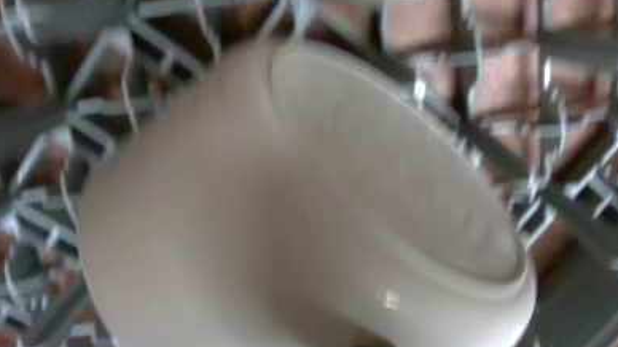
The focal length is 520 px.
In this image, the depth of the point at (125, 295) is roughly 108 mm.
Seen from the camera, the point at (338, 315) lies at a depth of 103 mm.
Measured from the camera, the farther of the point at (255, 77) and the point at (53, 277) is the point at (53, 277).
From where the picture was taken, the point at (241, 343) is about 100 mm away.
The distance between the camera and the point at (226, 132) comes out to 116 mm.
The distance between the camera and the point at (274, 279) comes out to 104 mm.
The actual distance between the point at (53, 277) and the point at (338, 315) is close to 215 mm.
